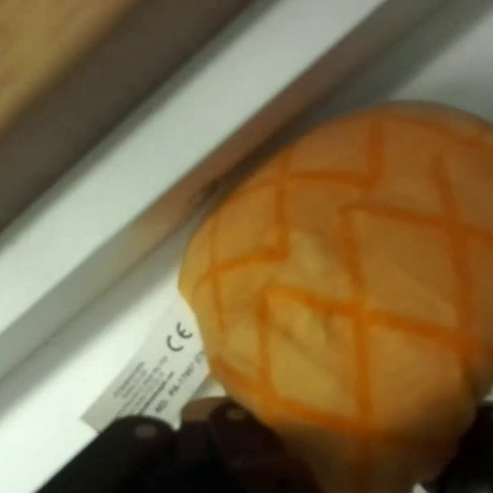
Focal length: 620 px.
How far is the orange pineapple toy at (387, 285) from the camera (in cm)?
12.2
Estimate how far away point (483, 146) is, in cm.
12.5
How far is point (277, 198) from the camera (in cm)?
12.5
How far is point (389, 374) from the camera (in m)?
0.112
